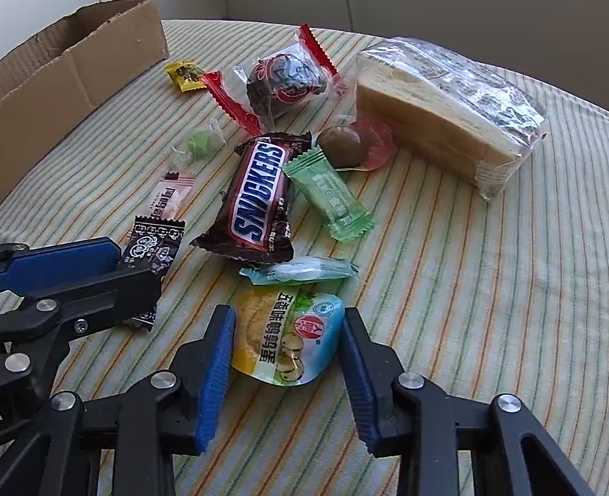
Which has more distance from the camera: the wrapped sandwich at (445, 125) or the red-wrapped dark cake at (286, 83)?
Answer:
the red-wrapped dark cake
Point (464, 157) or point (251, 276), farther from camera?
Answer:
point (464, 157)
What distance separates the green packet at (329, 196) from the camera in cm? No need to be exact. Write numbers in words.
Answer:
fifteen centimetres
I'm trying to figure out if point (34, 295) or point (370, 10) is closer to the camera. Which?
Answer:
point (34, 295)
